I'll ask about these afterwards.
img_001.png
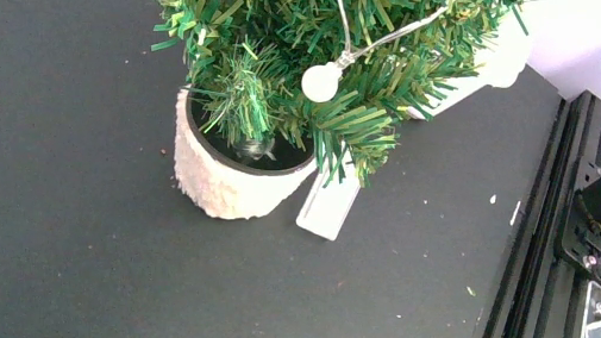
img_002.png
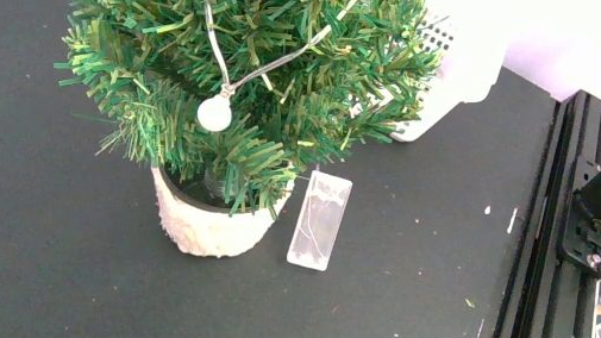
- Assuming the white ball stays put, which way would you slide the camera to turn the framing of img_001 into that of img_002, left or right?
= right
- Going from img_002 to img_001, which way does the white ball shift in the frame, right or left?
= right
